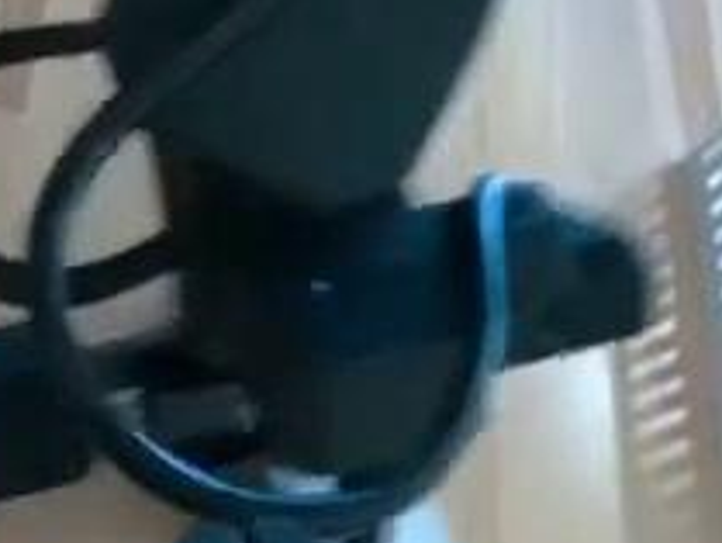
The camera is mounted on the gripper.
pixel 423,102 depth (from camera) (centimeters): 19.2
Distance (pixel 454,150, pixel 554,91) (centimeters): 7.3
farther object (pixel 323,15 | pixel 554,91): pixel 554,91
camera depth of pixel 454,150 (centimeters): 45.4
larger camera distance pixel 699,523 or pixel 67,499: pixel 699,523
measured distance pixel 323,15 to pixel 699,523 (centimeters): 31.5
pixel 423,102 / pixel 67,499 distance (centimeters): 16.9
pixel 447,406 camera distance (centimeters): 23.7
